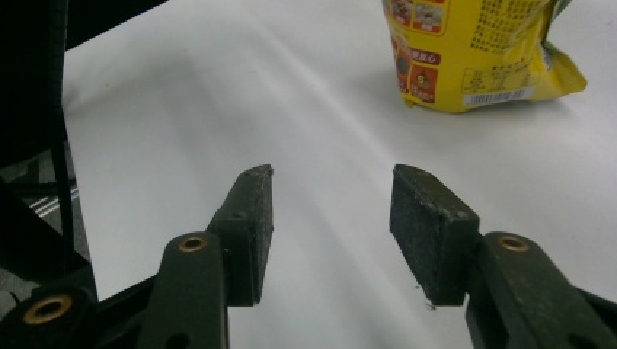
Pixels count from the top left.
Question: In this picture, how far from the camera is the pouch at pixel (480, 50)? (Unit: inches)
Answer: Approx. 5.9 inches

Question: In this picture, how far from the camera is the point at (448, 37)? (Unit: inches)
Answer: Approx. 6.2 inches

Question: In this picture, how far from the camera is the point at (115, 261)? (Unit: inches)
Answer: Approx. 7.6 inches

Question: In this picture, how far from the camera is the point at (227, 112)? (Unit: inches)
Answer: Approx. 9.6 inches

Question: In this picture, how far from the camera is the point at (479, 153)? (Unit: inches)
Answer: Approx. 7.1 inches

